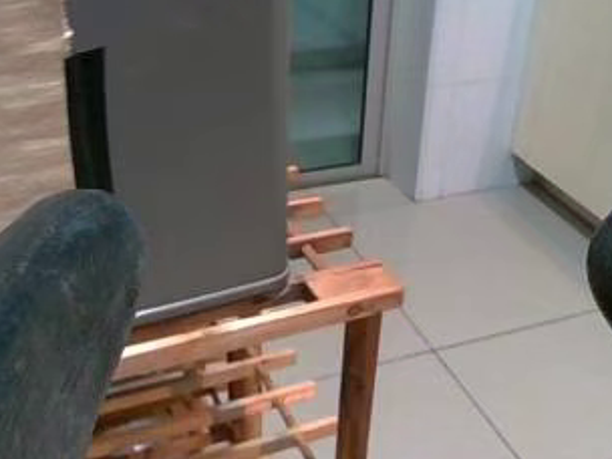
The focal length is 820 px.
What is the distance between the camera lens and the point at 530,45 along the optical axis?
1.483 meters

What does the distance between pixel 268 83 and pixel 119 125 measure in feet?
0.234

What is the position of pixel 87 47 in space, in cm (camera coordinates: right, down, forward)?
(-8.9, -7.5, 33.0)

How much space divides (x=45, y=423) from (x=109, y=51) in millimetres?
282

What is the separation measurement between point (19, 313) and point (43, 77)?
0.278 m

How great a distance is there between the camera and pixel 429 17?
1.401 metres

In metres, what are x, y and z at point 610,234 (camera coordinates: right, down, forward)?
(0.037, 0.001, 0.098)

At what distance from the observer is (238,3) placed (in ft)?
1.147

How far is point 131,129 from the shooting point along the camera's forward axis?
0.357 metres

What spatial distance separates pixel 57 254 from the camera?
0.082 metres

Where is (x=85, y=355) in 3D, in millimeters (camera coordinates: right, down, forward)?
(-23, 13, 85)

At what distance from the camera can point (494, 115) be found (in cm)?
153.8

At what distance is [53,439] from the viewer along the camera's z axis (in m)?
0.077

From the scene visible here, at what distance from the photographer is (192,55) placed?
35.2 cm

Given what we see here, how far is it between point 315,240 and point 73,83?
0.212m

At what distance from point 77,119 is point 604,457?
93.7 cm

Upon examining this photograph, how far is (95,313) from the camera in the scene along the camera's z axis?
8.7cm
